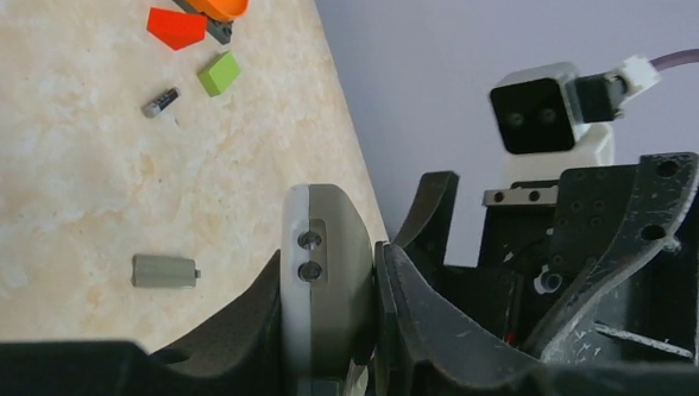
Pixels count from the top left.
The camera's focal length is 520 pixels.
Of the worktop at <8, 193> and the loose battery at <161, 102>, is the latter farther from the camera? Yes
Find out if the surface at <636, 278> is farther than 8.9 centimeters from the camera Yes
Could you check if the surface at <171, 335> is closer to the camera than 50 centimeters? Yes
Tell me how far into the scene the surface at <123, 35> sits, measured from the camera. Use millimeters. 410 millimeters
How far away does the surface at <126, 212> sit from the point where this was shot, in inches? 15.1 inches
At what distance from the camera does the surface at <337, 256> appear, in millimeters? 113 millimeters
